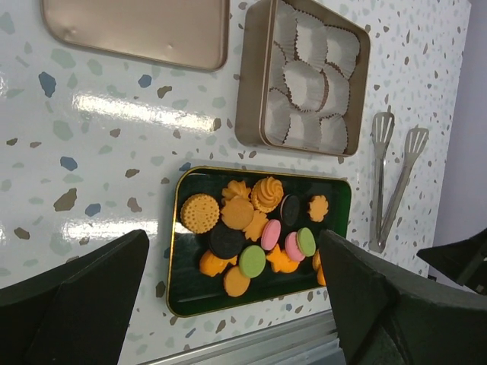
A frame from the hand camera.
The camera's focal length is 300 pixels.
[request] please estimate depth for the dark tray at 195,293
[reply] 37.8cm
[request] Determine whether the dark round at 227,241 is narrower than 2.6cm. Yes or no?
[reply] No
[request] Please tell me the depth of the dark round at 227,241 as seen from the camera.
[reply] 36.6cm
[request] Give me the width of the orange cookie at 237,212, please.
[reply] 4.0cm
[request] How far does the orange cookie at 237,212 lie from the point of view of this shot?
[reply] 36.7cm
[request] I'd like to know the distance between the dark tray at 195,293 and the orange cookie at 237,212.
[reply] 11.9cm
